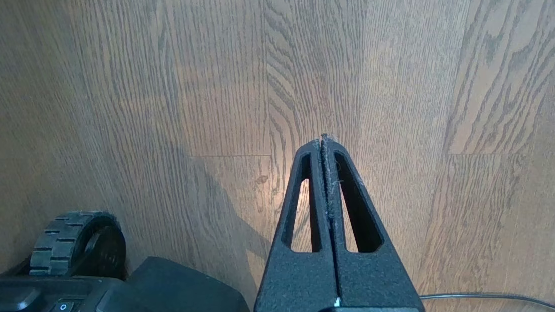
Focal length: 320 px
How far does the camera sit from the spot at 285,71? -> 0.426 m
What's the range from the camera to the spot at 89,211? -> 0.536 m
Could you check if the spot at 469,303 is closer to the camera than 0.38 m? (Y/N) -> N
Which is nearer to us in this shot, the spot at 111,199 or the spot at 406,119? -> the spot at 406,119
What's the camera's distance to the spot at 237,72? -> 0.432 m
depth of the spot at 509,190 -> 0.462 m
